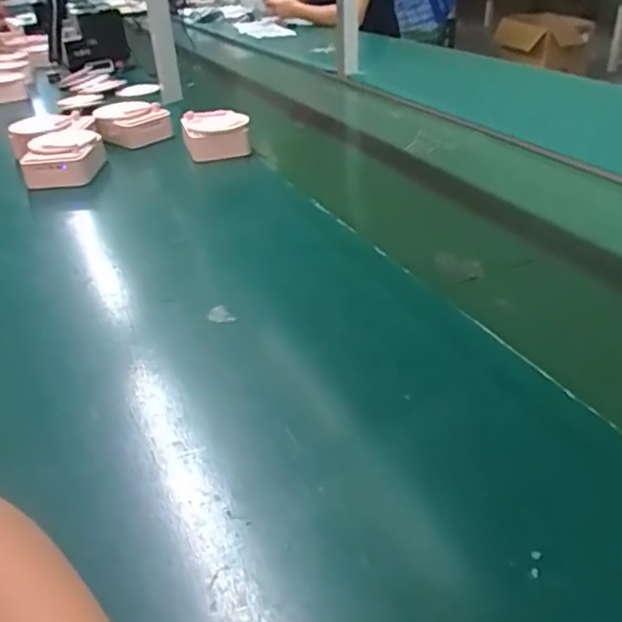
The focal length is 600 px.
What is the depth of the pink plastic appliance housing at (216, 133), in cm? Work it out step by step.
Edges: (182, 136), (248, 136)
Real span ~ 11.0 cm
Span in pixels = 248 - 182 = 66 px
Distance from the camera = focal length * real span / span in pixels = 600 * 11.0 / 66 = 100.0 cm
